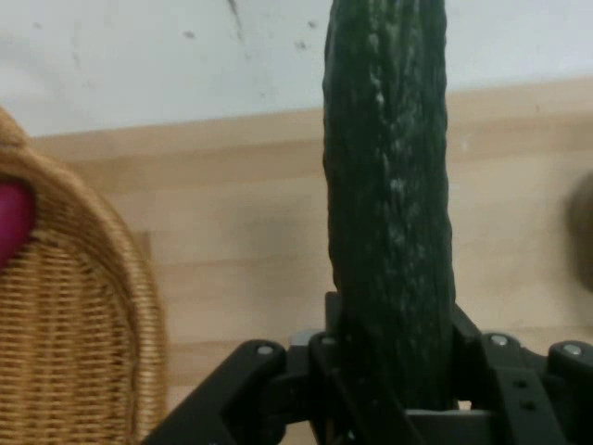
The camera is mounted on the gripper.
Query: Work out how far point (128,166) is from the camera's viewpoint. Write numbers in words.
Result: three hundred sixty-four millimetres
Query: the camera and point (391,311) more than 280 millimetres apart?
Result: no
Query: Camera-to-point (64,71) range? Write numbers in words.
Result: three hundred ninety-seven millimetres
